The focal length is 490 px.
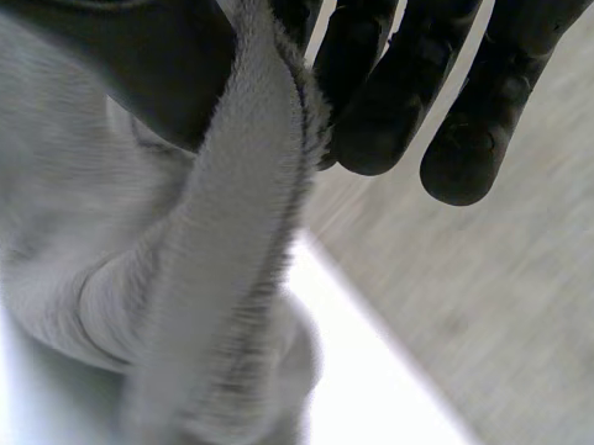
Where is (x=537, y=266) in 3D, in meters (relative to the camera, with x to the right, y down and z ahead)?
(0.265, 0.049, 0.530)

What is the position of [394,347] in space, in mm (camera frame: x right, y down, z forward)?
(120, 153, 600)

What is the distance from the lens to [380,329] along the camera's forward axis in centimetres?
61.3

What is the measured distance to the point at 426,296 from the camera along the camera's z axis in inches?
23.34

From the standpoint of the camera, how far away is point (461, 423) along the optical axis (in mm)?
555

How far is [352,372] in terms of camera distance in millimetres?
505

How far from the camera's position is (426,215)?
604 mm

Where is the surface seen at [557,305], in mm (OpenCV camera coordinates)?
(279, 89, 516)

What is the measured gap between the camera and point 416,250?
0.605 meters

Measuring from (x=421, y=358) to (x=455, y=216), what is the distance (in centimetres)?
17.6

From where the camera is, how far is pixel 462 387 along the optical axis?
1.837 feet

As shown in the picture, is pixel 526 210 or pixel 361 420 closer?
pixel 361 420

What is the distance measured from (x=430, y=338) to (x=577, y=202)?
0.225m

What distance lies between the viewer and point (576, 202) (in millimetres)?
516

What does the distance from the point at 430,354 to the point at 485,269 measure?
0.122 metres

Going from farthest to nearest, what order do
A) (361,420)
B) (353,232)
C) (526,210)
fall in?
(353,232), (526,210), (361,420)

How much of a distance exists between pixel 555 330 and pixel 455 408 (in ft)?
0.471

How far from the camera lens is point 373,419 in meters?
0.468

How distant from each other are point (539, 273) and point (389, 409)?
0.725 feet

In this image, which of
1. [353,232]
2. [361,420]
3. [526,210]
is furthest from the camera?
[353,232]

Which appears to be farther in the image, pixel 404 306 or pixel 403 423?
pixel 404 306

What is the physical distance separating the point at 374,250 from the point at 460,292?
0.120 meters
